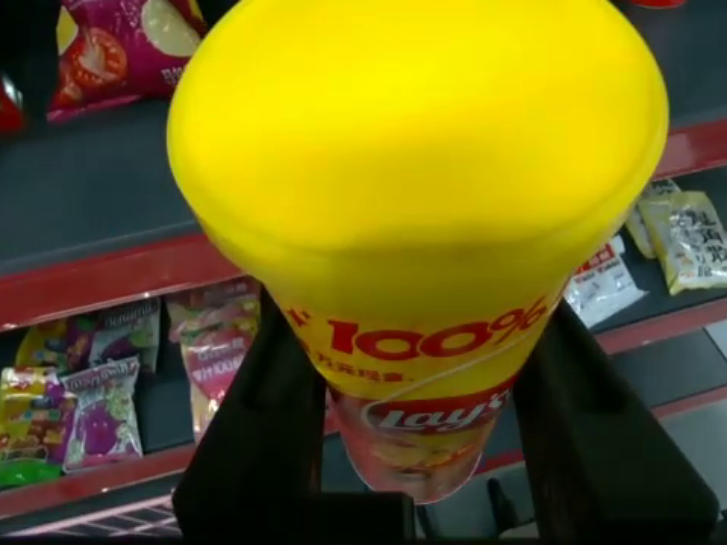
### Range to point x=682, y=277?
The depth is 29.7 inches.

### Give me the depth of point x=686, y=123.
About 14.5 inches.

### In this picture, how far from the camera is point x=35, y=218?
14.3 inches from the camera.

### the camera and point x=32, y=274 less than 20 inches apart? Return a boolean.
true

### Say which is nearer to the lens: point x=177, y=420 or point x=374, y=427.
Point x=374, y=427.

